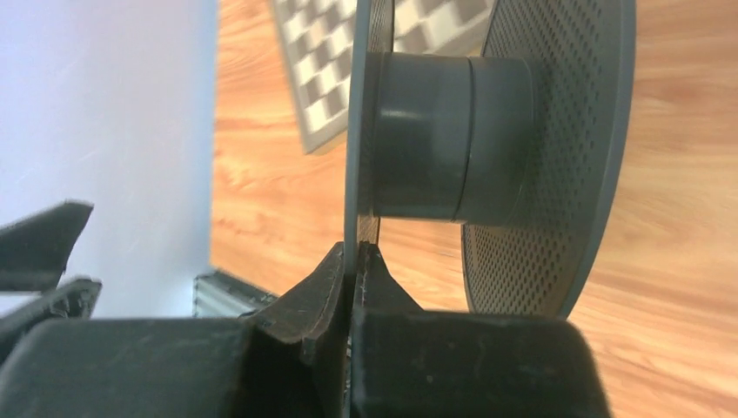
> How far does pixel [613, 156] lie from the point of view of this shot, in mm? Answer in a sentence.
The z-distance from the camera to pixel [613, 156] is 97 millimeters.
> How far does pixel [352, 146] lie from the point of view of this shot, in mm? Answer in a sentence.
The z-distance from the camera to pixel [352, 146] is 101 millimeters.
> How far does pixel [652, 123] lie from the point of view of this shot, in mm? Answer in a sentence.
The z-distance from the camera to pixel [652, 123] is 258 millimeters.
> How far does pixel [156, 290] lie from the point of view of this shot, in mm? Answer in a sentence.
The z-distance from the camera to pixel [156, 290] is 661 millimeters.
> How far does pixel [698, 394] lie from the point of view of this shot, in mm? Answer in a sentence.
The z-distance from the camera to pixel [698, 394] is 247 millimeters.
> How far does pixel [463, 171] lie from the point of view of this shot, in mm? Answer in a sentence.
The z-distance from the camera to pixel [463, 171] is 147 millimeters.
